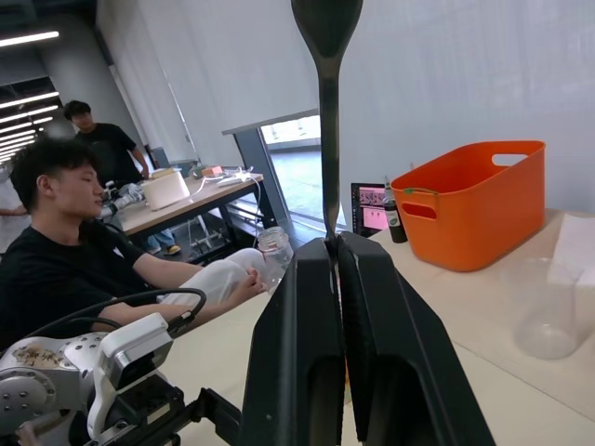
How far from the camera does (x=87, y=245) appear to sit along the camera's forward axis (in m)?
1.025

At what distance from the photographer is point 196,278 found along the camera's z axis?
1.006 meters

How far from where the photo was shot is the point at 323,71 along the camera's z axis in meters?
0.089

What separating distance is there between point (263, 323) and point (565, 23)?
0.819 metres

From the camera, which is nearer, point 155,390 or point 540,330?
point 155,390

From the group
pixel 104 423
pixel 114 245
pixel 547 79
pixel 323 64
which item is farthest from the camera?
pixel 114 245

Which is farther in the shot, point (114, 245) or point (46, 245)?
point (114, 245)

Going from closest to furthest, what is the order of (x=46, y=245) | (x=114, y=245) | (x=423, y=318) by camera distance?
(x=423, y=318) < (x=46, y=245) < (x=114, y=245)

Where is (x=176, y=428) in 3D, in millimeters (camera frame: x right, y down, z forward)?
(-101, 175, 304)

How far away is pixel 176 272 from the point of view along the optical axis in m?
1.164

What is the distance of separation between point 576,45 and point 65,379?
87.3 centimetres

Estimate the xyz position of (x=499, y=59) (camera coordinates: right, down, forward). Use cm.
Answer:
(42.0, -33.1, 74.8)

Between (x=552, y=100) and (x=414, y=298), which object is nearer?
(x=414, y=298)

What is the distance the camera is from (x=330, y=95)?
0.291ft

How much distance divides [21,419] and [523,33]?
0.929m

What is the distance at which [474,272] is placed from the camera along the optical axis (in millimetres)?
598

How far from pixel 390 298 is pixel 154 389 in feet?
0.925

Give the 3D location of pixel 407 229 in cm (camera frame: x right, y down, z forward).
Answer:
(20.0, 1.8, 66.1)

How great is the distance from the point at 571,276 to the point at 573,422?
0.146 meters

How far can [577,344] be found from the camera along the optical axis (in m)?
0.410

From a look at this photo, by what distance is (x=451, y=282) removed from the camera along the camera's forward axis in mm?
595

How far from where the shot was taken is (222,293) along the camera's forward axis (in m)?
0.967

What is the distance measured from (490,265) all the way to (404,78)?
0.580 metres
